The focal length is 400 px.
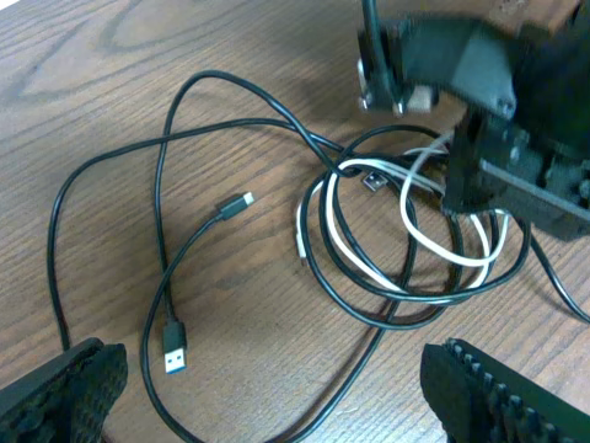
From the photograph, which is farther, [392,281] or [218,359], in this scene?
[392,281]

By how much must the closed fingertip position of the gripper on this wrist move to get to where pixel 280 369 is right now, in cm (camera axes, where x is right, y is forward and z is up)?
(-0.4, 15.7, -6.0)

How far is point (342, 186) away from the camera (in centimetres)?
30.4

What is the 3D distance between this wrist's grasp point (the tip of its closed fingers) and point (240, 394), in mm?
169

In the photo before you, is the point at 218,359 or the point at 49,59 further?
the point at 49,59

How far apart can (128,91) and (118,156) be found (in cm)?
6.3

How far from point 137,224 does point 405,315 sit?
0.647 feet

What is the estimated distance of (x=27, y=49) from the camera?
338 mm

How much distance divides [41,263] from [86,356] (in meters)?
0.229

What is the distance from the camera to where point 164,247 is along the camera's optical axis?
276 mm

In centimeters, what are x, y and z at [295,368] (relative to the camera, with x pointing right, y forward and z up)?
(0.0, 25.2, -9.3)

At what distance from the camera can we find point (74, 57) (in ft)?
1.109

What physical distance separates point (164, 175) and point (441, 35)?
208mm

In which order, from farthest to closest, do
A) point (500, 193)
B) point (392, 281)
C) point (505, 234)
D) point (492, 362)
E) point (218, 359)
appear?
1. point (505, 234)
2. point (392, 281)
3. point (218, 359)
4. point (500, 193)
5. point (492, 362)

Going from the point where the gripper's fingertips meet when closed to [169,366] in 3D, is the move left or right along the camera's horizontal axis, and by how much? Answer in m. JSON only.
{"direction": "left", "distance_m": 0.072}

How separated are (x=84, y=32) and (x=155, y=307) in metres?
0.263

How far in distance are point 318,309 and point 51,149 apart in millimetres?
239

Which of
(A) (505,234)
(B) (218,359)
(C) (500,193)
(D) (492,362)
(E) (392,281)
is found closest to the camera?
(D) (492,362)

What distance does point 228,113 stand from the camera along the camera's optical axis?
0.324 metres

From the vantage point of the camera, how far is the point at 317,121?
12.84 inches

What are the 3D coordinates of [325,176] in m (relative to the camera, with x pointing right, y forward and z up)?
(0.021, 0.293, 0.033)

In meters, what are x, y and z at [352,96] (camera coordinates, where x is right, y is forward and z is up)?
(0.047, 0.337, 0.105)

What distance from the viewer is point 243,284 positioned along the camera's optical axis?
0.271 m

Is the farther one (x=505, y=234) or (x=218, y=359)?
(x=505, y=234)

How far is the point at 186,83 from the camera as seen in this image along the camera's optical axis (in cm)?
33.2

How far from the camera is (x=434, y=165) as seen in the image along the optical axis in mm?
312

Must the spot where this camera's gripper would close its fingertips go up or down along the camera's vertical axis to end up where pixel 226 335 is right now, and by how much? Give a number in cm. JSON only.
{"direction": "down", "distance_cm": 4.0}
